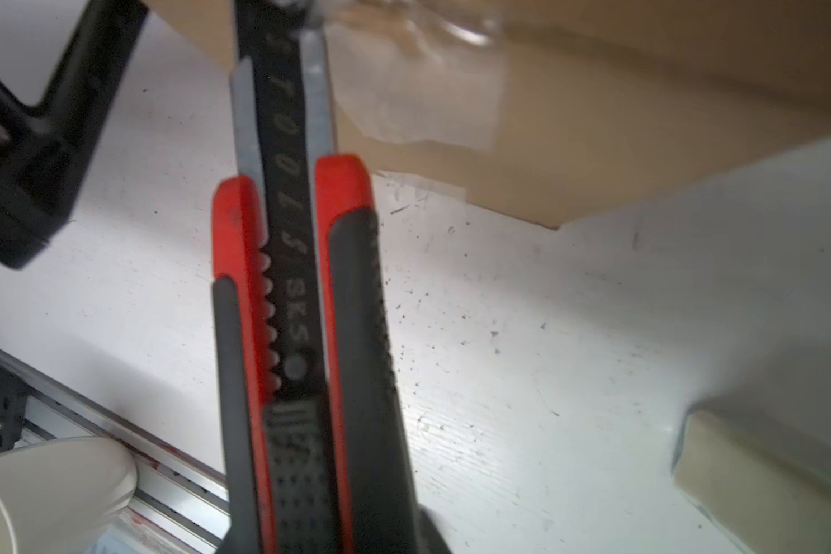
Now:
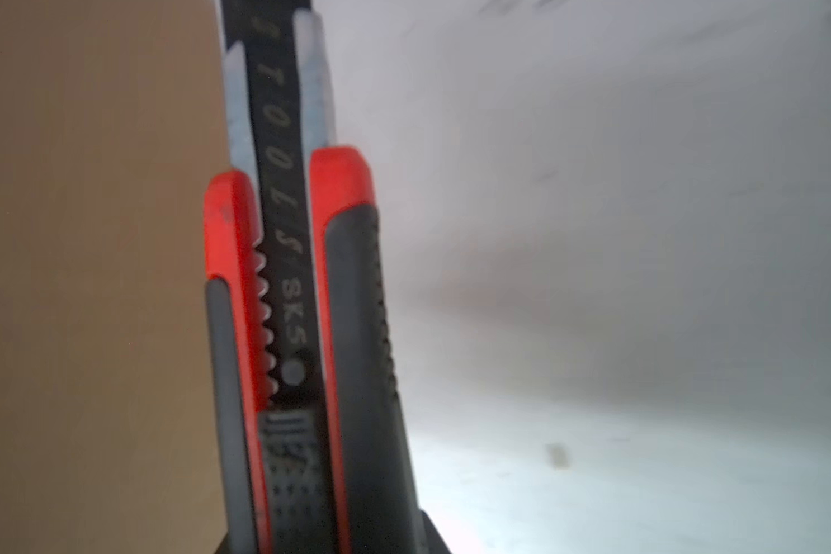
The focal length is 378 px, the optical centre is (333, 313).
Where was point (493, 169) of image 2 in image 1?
out of view
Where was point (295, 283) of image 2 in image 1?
moved
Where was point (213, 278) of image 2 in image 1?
moved
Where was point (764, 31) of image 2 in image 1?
out of view
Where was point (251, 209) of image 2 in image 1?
moved
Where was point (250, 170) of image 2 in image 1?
moved
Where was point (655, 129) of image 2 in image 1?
out of view
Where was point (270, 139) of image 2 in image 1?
moved
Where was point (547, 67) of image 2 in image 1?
out of view
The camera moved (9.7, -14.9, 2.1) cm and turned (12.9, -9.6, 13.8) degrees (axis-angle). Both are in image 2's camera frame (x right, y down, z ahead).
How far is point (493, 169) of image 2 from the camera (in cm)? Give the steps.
In image 1: out of view, so can't triangulate
Estimated depth ≈ 15.8 cm
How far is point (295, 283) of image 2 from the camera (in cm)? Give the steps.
In image 1: it moved, so can't triangulate
Estimated depth ≈ 6.4 cm
